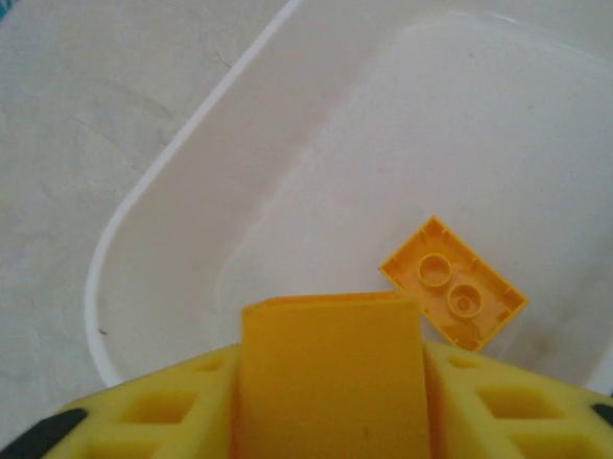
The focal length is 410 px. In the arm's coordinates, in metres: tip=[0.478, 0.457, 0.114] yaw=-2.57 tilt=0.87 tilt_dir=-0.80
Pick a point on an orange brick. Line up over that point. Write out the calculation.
Orange brick: pixel (329, 370)
Spot straight below the gripper: (335, 364)
Offset right in the picture ≈ 0.003 m
Offset up in the picture ≈ -0.002 m
Picture right, in the arm's axes = (cos(yaw), sin(yaw)) = (cos(-2.57), sin(-2.57)) = (-0.841, -0.541)
Picture up, in the arm's axes = (-sin(yaw), cos(yaw)) = (0.541, -0.841)
Move = offset right · picture right + offset up · picture up = 0.003 · (-0.841, -0.541) + (-0.002) · (0.541, -0.841) = (-0.004, 0.000) m
Target = tip + move = (0.478, 0.457) + (-0.004, 0.000) = (0.474, 0.457) m
Distance to move = √((-0.004)² + 0.000²) = 0.004 m
Lined up to begin with (within 0.02 m)? 0.004 < 0.02, so yes
